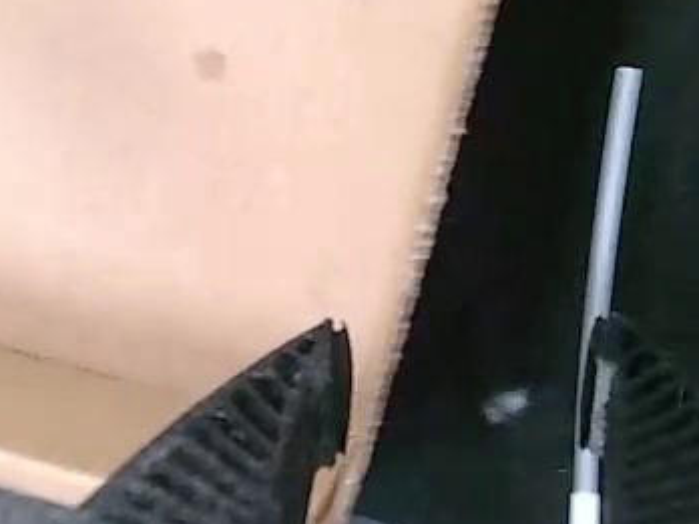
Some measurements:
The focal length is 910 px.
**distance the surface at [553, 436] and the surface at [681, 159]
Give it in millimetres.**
63 millimetres

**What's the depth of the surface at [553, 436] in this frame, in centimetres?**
18.6 centimetres

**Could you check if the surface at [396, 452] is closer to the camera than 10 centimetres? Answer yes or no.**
No

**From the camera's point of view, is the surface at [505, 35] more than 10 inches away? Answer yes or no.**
No

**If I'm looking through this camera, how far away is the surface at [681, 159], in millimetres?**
182 millimetres

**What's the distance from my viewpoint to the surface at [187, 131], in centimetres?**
19.4 centimetres

